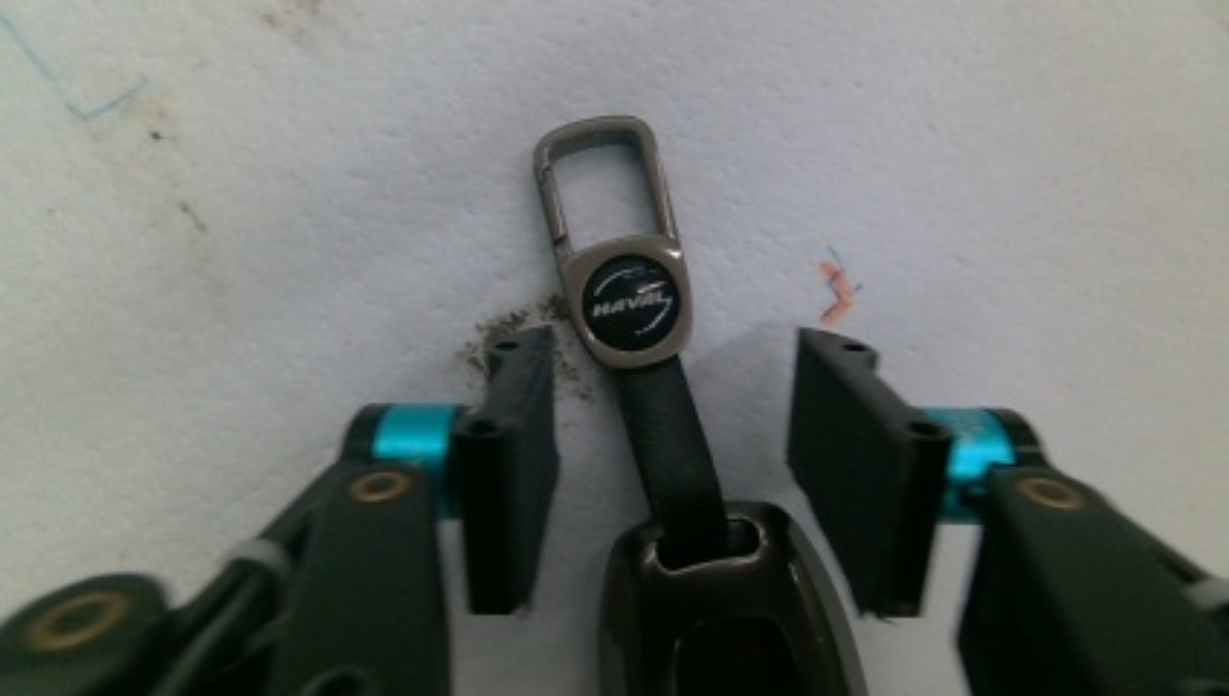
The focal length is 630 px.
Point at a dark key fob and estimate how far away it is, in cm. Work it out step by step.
Position in the image: (728, 627)
Edge pixels: (604, 598), (839, 598)
Apparent size = 839 - 604 = 235 px
Actual size ≈ 3.6 cm
Depth = focal length * actual size / apparent size = 630 * 3.6 / 235 = 9.7 cm
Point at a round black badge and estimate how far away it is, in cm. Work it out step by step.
Position in the image: (633, 303)
Edge pixels: (584, 303), (679, 303)
Apparent size = 679 - 584 = 95 px
Actual size ≈ 1.6 cm
Depth = focal length * actual size / apparent size = 630 * 1.6 / 95 = 10.6 cm
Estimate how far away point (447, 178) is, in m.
0.111
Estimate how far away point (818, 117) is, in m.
0.113
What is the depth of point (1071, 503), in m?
0.063
